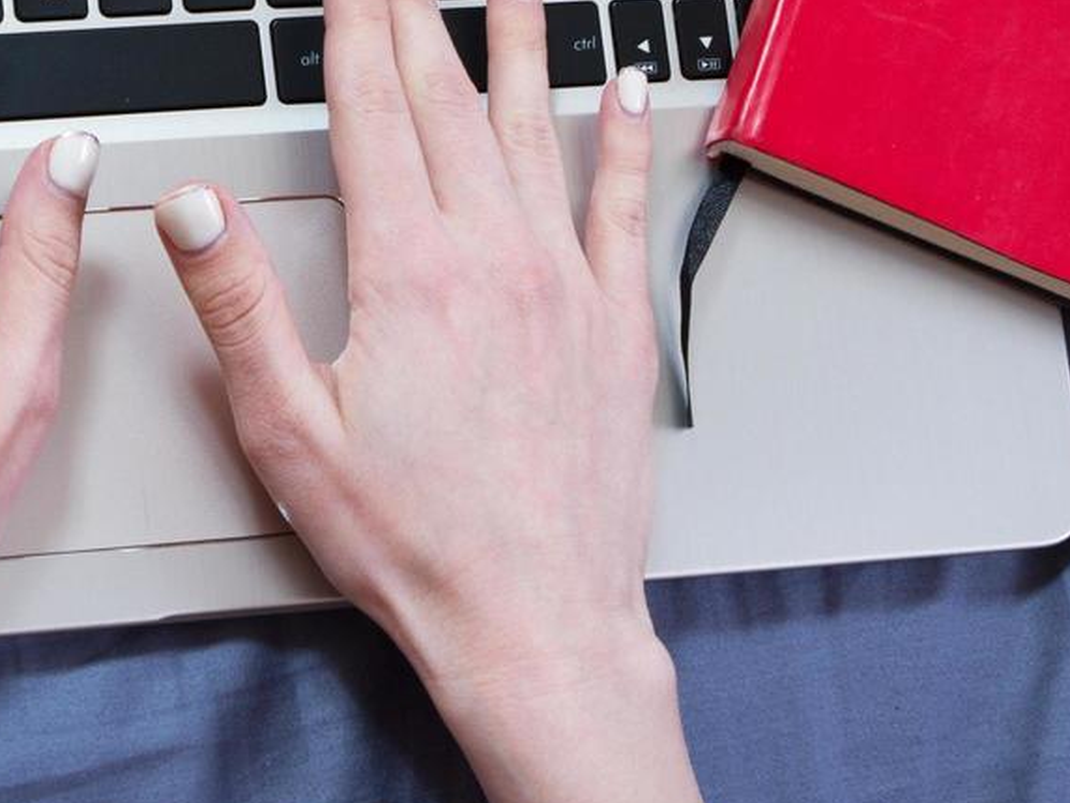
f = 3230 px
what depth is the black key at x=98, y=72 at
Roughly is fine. 73 cm
